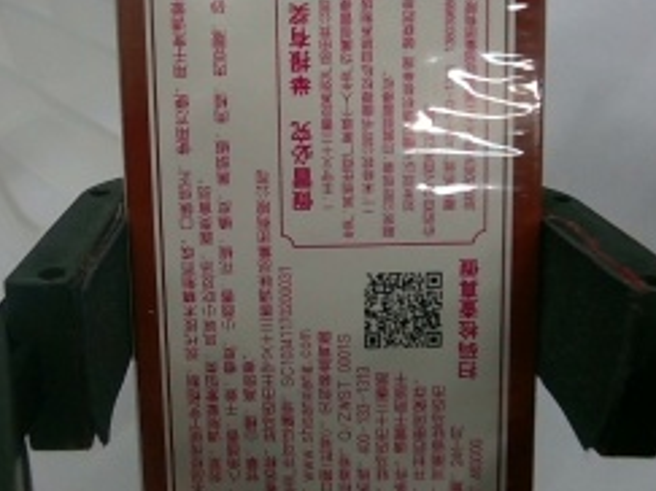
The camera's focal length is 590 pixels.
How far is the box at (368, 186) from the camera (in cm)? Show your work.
True size ≈ 5.3 cm
Opposite edges: (128, 186), (538, 186)
Size in pixels = 538 - 128 = 410 px
Depth = focal length · true size / size in pixels = 590 · 5.3 / 410 = 7.6 cm
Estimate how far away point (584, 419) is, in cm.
7.0
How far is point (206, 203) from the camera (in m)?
0.075
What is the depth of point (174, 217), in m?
0.076
